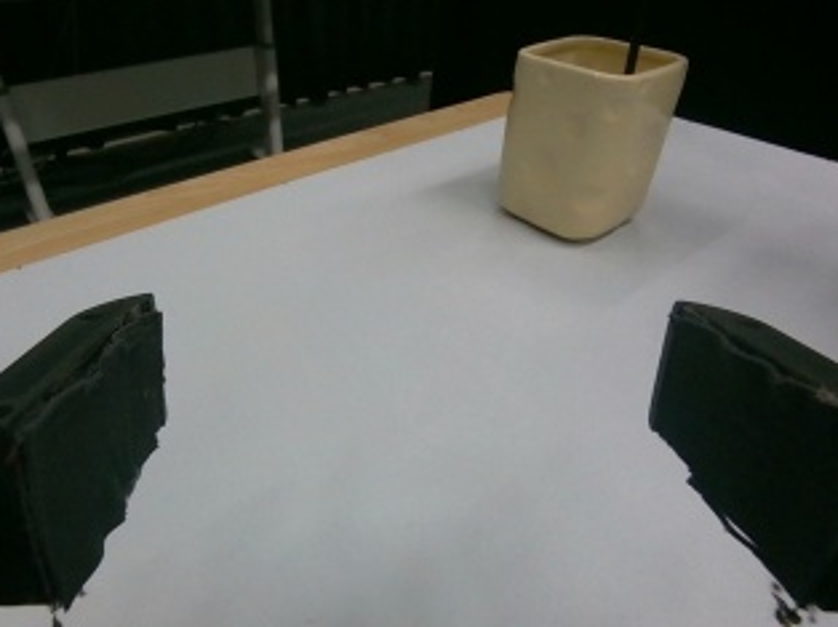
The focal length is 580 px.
To grasp the cream square cup seen at <588, 134>, the gripper must open about 99 mm.
The longest measurement of the cream square cup seen at <588, 134> is around 139 mm.
The cream square cup seen at <588, 134> sits 342 mm from the camera.
